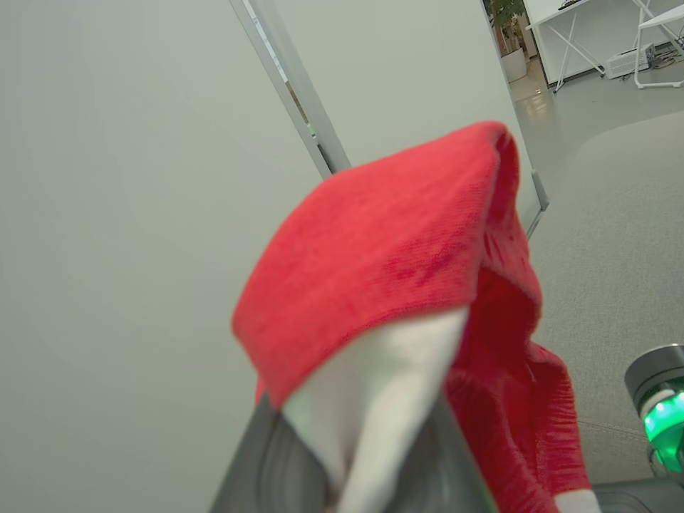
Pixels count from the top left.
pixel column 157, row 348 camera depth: 45.6 centimeters.
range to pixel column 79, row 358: 39.4 centimeters.
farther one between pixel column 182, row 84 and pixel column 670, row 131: Pixel column 670, row 131.
